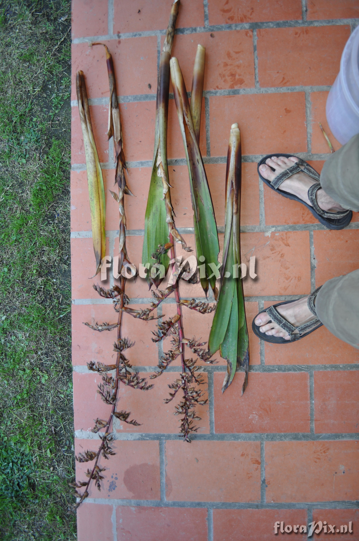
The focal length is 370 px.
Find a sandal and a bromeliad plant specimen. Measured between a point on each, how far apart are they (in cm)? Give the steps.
Sandal: at (312, 191), depth: about 102.5 cm
Bromeliad plant specimen: at (121, 302), depth: about 96.3 cm
Offset in the image plane: about 60.4 cm
Depth offset = 102.5 - 96.3 = 6.2 cm
Total distance = sqrt(offset in the image plane^2 + depth offset^2) = sqrt(60.4^2 + 6.2^2) = 60.7 cm
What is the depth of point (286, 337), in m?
1.04
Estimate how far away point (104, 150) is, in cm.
109.8
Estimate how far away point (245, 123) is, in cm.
106.3
